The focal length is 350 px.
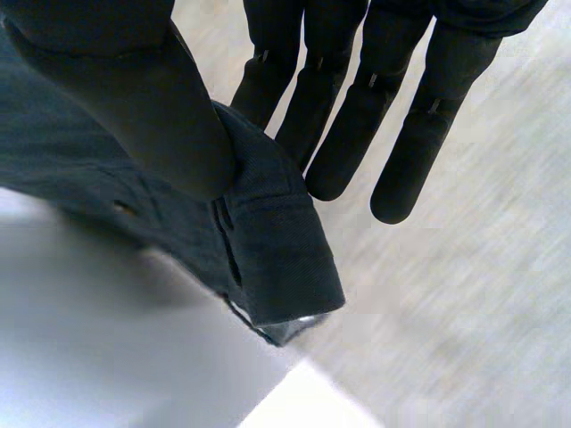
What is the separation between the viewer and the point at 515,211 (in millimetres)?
471

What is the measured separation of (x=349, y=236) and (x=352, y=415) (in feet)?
0.85

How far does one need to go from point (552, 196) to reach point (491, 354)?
22.5 centimetres

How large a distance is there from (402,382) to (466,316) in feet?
0.42

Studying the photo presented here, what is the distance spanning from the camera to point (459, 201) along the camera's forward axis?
1.613 feet

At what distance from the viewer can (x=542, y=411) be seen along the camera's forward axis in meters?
0.44

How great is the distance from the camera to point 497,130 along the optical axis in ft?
1.59

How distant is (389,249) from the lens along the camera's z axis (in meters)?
0.51

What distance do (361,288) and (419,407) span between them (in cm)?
17.8

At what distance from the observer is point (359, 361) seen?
1.683ft

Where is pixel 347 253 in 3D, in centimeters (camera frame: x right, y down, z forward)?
(9.8, 6.4, 53.1)

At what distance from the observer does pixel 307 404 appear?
494 mm

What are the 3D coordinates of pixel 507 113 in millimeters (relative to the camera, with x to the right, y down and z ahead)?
(311, -135, 481)

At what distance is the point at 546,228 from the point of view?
0.46 m
